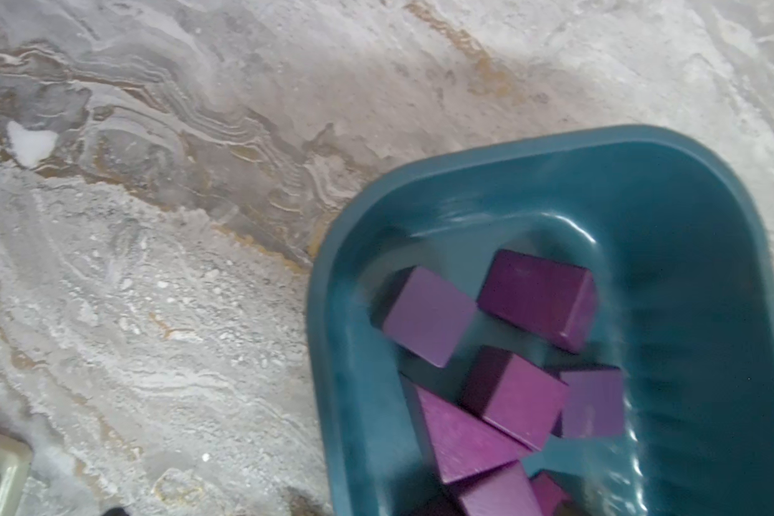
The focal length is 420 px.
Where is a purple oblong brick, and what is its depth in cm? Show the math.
Pixel: (541, 294)
Edge pixels: (527, 330), (555, 261)
Size in pixels = sqrt((555 - 527)^2 + (330 - 261)^2) = 74 px
Physical size: about 3.2 cm
Depth = focal length * physical size / size in pixels = 420 * 3.2 / 74 = 18.2 cm
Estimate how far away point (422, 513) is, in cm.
19.0
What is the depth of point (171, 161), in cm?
19.1
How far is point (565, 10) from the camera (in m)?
0.209
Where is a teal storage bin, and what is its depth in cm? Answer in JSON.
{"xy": [621, 200], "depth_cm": 18.2}
